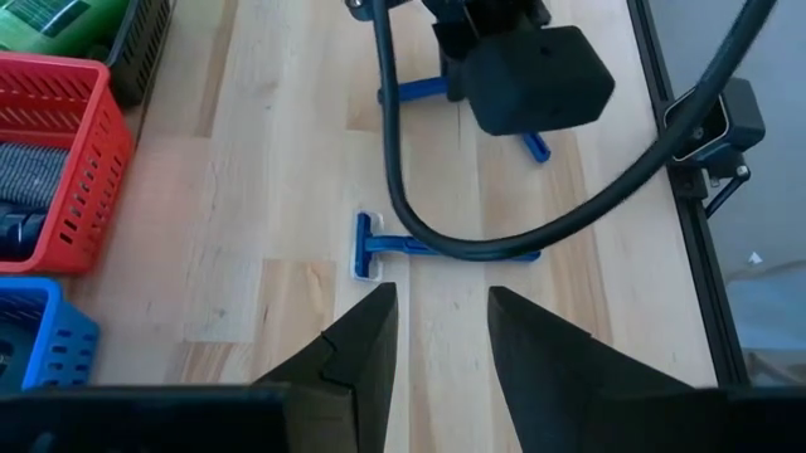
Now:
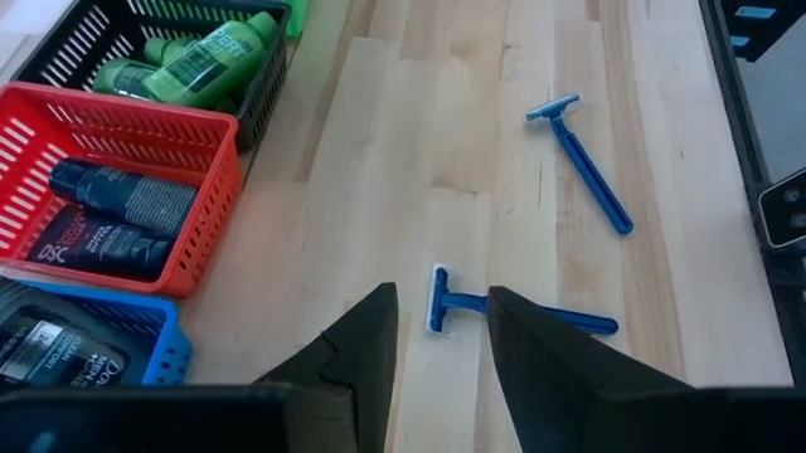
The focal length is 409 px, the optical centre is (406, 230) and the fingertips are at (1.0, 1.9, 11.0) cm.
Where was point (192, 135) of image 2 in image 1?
[57, 89]
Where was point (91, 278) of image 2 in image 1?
out of view
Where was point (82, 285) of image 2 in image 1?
out of view
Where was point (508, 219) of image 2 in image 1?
[429, 157]
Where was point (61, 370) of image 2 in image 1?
out of view
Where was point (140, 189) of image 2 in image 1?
[2, 158]
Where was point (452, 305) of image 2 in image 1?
[377, 249]
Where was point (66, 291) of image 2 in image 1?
out of view
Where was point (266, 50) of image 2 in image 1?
out of view
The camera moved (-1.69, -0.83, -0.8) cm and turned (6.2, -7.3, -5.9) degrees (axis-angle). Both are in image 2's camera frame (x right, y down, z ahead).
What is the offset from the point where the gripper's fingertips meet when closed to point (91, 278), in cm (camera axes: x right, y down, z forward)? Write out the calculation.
In image 1: out of view, so can't triangulate
Depth ≈ 19.8 cm
Right of the camera ≈ -15.5 cm
Down from the camera ≈ 2.4 cm
Offset = (right, down, depth) - fingertips = (-15.5, 2.4, 19.8) - (1.0, 1.9, 11.0) = (-16.5, 0.5, 8.8) cm
Between the fingers? no
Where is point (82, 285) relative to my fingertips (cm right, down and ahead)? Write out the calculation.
In image 1: out of view, so can't triangulate
Depth ≈ 23.4 cm
Right of the camera ≈ -18.8 cm
Down from the camera ≈ 3.2 cm
Offset = (right, down, depth) - fingertips = (-18.8, 3.2, 23.4) - (1.0, 1.9, 11.0) = (-19.8, 1.3, 12.4) cm
Between the fingers? no
